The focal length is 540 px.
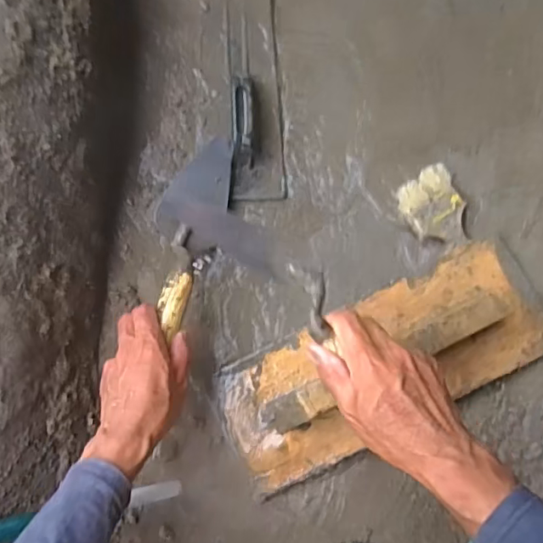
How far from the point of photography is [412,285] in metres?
0.661

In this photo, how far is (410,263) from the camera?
689mm

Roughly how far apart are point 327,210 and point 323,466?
0.314 m

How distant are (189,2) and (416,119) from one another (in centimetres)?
32.2

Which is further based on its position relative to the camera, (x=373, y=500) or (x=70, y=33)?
(x=373, y=500)

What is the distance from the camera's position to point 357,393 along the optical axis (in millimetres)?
425

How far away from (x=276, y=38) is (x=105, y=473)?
55.7 cm

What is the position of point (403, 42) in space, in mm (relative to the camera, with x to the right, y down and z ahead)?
(169, -293, 729)

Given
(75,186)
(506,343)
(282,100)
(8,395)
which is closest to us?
(8,395)

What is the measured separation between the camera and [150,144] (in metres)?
0.677

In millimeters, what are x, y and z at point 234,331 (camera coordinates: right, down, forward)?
(-48, 77, 665)

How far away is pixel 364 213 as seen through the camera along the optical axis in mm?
697

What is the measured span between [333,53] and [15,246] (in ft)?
1.501

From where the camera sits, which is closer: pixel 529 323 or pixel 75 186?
pixel 75 186

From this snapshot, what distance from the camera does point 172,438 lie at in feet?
2.036

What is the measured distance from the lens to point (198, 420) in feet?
2.072

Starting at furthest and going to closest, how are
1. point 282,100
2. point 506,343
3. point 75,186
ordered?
point 282,100
point 506,343
point 75,186

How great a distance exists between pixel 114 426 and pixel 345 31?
0.563 m

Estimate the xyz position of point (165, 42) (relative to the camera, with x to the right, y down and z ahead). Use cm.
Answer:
(-13.4, -28.2, 69.4)

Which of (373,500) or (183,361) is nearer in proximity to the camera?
(183,361)

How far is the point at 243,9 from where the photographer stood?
2.327ft

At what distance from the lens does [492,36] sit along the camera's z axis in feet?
2.442

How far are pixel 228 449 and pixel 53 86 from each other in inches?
16.78
